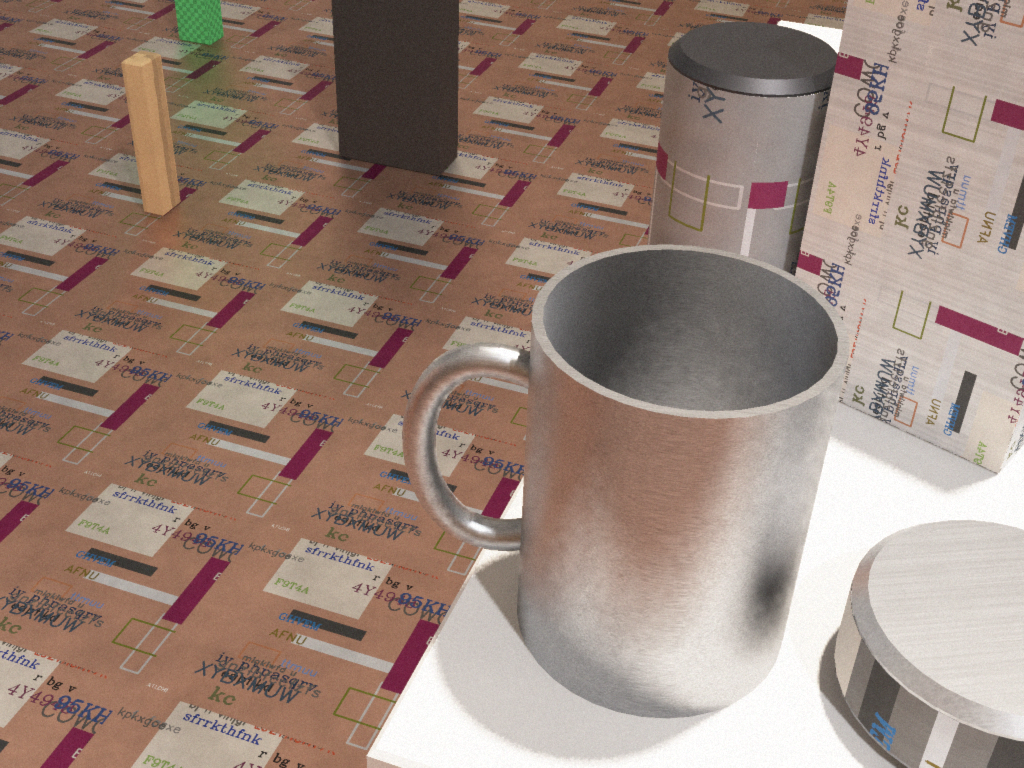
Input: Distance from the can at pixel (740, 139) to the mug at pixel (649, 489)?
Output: about 18.5 centimetres
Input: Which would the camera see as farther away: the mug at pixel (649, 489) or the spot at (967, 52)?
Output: the spot at (967, 52)
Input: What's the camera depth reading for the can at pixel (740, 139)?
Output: about 45.4 centimetres
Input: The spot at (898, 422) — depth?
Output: about 48.1 centimetres
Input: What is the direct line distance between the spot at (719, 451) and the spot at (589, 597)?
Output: about 6.5 centimetres
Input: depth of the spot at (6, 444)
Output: about 174.1 centimetres
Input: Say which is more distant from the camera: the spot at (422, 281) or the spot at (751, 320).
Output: the spot at (422, 281)
